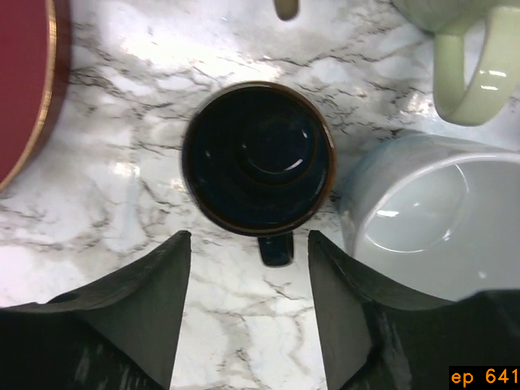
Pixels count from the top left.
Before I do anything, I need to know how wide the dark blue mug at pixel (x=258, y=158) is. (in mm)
62 millimeters
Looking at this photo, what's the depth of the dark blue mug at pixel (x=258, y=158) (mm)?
199 millimeters
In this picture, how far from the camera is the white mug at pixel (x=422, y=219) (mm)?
204 millimeters
